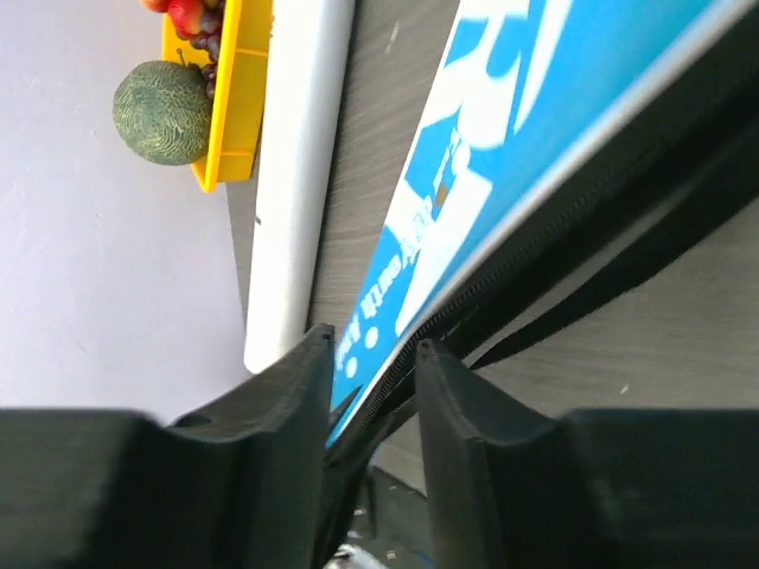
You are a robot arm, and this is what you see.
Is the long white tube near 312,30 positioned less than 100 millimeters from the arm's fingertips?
no
